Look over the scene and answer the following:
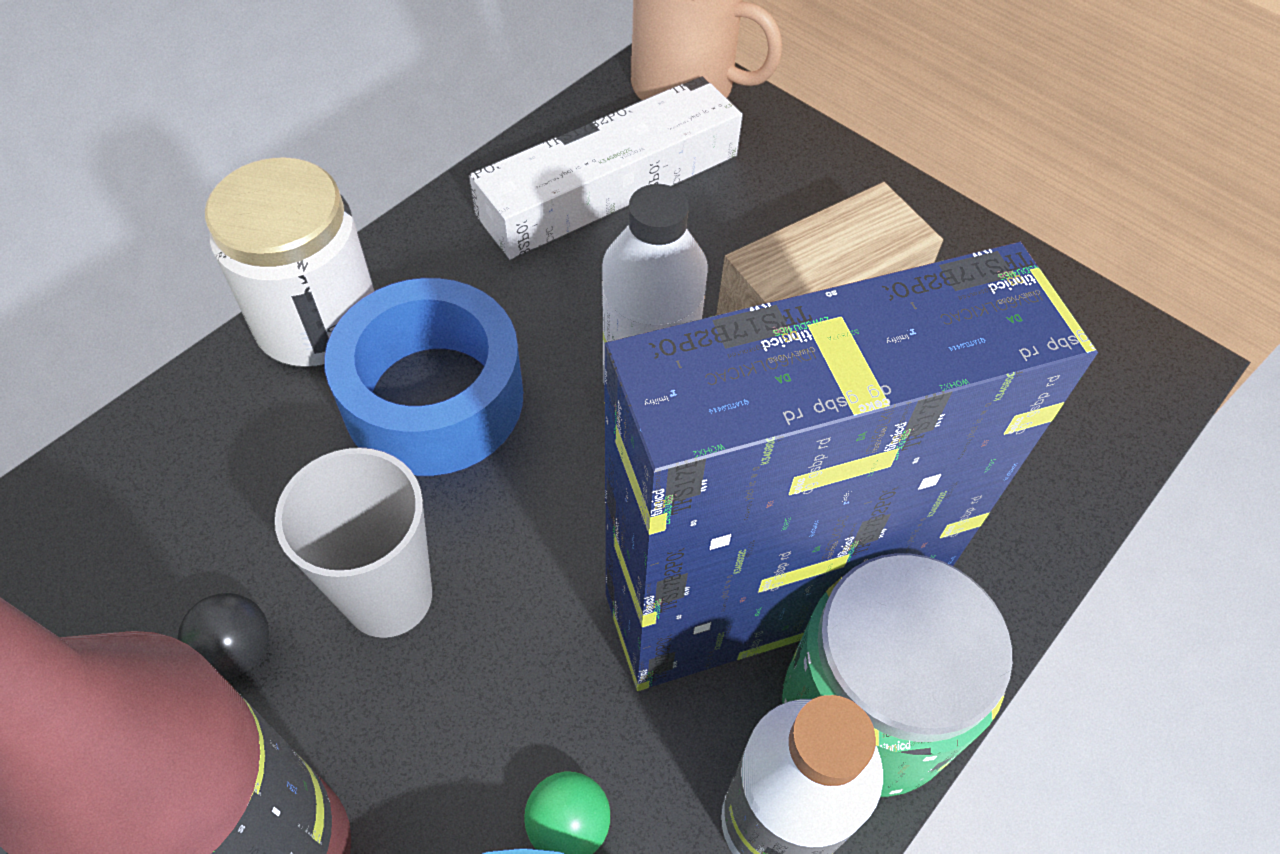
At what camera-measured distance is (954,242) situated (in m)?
0.70

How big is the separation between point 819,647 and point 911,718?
0.159ft

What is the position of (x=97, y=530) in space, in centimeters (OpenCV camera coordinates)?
(-30.2, 5.8, 56.7)

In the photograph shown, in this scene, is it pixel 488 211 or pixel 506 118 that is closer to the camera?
pixel 488 211

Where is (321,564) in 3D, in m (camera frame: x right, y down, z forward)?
(-0.159, 0.069, 0.508)

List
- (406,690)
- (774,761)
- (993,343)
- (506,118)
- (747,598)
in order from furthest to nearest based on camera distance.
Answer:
(506,118) > (406,690) > (747,598) > (774,761) > (993,343)

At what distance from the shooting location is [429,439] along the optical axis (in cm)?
55.9

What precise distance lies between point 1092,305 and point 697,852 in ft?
1.43

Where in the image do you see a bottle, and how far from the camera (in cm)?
(804, 779), 38.0 cm

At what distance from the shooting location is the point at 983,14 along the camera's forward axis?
0.69 m

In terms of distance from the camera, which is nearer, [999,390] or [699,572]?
[999,390]

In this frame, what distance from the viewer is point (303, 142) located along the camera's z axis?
190.4cm

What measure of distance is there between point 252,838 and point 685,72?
0.57 metres

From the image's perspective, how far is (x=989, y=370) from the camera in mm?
359

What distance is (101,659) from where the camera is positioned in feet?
0.96

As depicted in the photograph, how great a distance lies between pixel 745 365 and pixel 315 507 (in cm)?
24.5

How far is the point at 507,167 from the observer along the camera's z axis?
67.3 cm

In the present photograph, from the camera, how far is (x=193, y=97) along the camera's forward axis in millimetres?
1963
